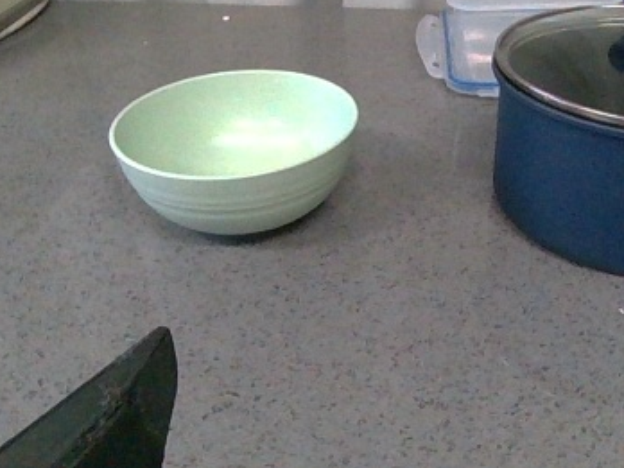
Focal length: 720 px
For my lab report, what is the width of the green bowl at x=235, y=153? 120 mm
